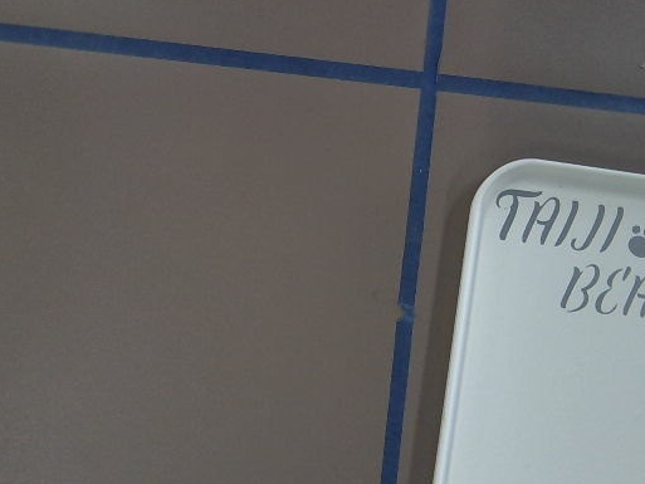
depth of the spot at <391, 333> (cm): 34.6
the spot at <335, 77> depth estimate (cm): 33.6
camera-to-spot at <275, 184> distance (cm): 33.7
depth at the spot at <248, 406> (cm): 34.2
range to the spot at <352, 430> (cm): 34.7
